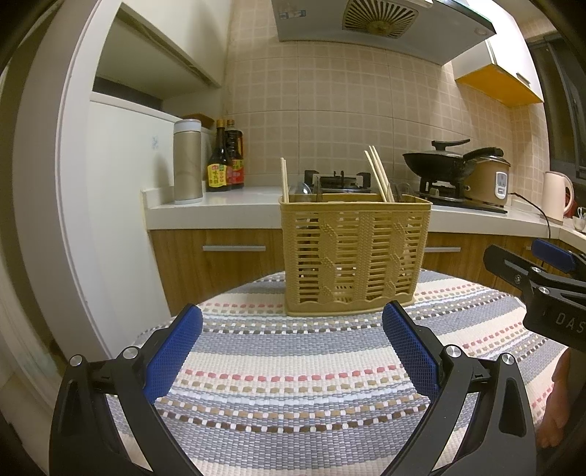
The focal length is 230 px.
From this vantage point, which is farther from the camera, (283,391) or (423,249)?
(423,249)

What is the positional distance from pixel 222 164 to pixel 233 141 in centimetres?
16.0

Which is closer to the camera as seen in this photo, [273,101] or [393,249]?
[393,249]

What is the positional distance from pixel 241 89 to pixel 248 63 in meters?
0.156

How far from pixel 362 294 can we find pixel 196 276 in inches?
15.74

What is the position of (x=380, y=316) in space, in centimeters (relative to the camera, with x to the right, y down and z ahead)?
(11.4, 9.6, 26.8)

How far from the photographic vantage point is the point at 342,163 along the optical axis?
0.962 meters

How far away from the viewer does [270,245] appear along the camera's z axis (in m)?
0.466

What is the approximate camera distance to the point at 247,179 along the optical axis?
0.997 metres

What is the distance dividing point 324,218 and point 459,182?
0.724 metres

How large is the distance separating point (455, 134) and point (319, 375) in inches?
50.80

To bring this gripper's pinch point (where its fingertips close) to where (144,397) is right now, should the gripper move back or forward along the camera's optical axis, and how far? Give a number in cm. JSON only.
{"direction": "back", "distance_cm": 8.8}

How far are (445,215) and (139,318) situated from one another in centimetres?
73.8

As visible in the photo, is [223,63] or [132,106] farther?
[223,63]

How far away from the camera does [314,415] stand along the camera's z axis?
0.481ft

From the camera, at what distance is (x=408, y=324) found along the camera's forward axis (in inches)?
3.13

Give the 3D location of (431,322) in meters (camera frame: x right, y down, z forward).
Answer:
(0.180, 0.104, 0.239)

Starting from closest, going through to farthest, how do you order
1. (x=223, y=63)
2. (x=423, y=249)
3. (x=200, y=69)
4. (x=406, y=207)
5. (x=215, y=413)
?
1. (x=215, y=413)
2. (x=406, y=207)
3. (x=423, y=249)
4. (x=200, y=69)
5. (x=223, y=63)

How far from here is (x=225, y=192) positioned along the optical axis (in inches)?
28.35

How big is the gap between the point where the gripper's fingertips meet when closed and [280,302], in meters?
0.188

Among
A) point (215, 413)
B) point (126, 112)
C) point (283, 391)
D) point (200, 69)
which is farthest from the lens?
point (200, 69)

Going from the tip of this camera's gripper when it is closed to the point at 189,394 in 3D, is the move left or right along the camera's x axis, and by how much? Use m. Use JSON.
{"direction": "left", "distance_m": 0.097}

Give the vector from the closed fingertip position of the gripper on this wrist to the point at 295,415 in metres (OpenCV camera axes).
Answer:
(0.002, 0.109, 0.017)

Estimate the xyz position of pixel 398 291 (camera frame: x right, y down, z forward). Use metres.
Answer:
(0.141, 0.066, 0.275)

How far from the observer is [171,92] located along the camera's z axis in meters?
0.782

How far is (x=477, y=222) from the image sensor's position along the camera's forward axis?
425 mm

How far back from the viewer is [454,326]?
8.82 inches
